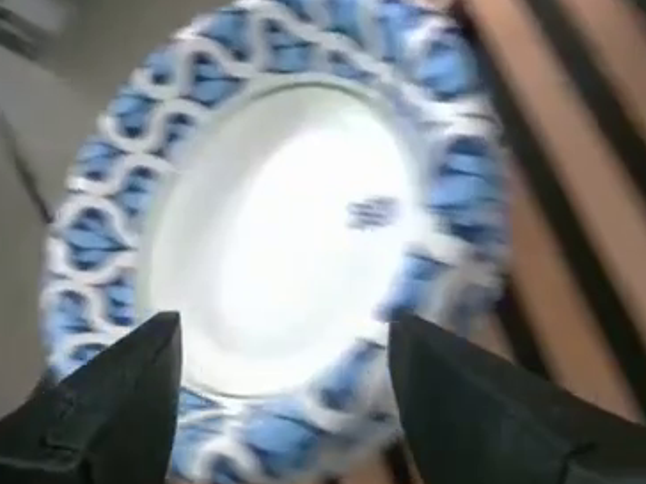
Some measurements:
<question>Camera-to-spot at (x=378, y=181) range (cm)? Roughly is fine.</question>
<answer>It's about 21 cm away.</answer>
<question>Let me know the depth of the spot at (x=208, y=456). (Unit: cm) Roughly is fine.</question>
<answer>I'd estimate 19 cm.</answer>
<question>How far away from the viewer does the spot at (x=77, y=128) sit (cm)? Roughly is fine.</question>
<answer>About 226 cm.</answer>
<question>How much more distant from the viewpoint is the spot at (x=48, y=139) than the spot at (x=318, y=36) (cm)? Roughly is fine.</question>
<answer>by 213 cm</answer>
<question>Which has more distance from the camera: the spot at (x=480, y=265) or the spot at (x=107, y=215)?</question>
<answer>The spot at (x=107, y=215), I'd say.</answer>
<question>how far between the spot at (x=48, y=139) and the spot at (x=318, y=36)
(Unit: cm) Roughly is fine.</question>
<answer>Estimated: 247 cm.</answer>
